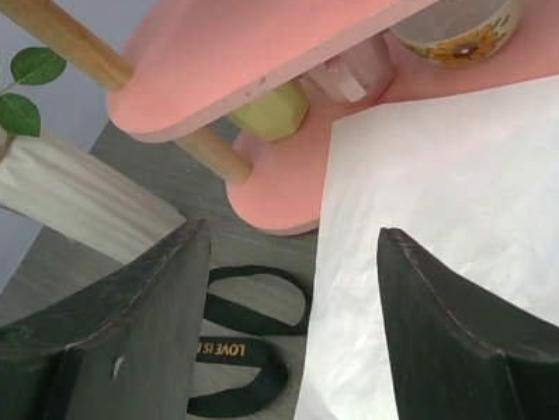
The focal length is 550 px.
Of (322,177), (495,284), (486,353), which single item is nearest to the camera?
(486,353)

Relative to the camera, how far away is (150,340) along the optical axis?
9.5 centimetres

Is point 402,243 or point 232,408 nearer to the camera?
point 402,243

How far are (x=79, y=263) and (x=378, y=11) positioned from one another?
544 millimetres

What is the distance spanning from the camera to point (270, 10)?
0.376 metres

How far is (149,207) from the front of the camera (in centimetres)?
58.3

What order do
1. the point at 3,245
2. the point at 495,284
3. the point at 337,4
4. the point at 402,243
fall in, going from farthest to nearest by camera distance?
the point at 3,245 > the point at 495,284 > the point at 337,4 > the point at 402,243

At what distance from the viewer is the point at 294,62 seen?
34.2cm

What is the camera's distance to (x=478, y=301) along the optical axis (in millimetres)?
91

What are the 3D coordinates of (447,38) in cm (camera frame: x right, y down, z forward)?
(12.8, -13.1, 40.7)

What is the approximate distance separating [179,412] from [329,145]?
414 mm

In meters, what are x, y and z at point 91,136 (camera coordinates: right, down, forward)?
(-0.310, -0.122, 0.915)

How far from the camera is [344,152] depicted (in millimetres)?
497

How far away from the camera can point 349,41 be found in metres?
0.332

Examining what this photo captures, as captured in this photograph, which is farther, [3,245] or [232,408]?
[3,245]

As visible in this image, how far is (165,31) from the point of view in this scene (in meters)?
0.451

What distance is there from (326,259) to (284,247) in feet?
0.235

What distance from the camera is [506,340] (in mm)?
72

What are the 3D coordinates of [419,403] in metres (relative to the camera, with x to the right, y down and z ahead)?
(0.025, 0.034, 0.098)

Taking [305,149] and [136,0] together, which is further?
[136,0]

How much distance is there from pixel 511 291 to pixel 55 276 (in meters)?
0.578

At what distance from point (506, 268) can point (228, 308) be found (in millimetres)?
261

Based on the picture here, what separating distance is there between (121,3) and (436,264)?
2.971 ft
